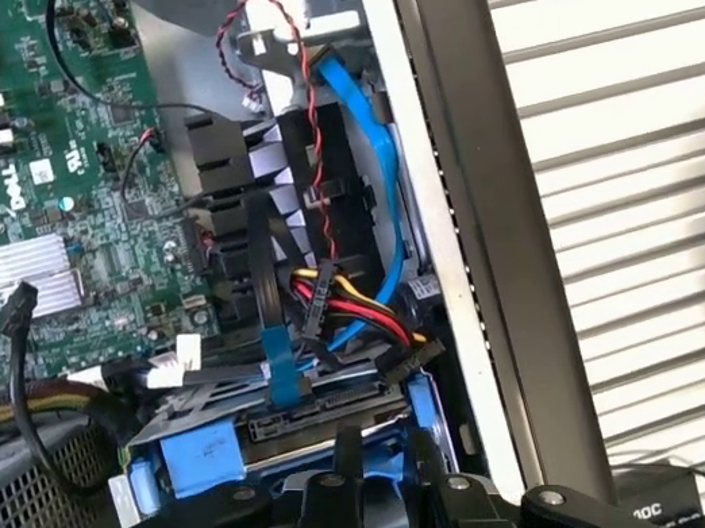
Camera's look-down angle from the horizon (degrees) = 83
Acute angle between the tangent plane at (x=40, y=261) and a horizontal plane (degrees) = 1
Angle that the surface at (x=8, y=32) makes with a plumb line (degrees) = 88
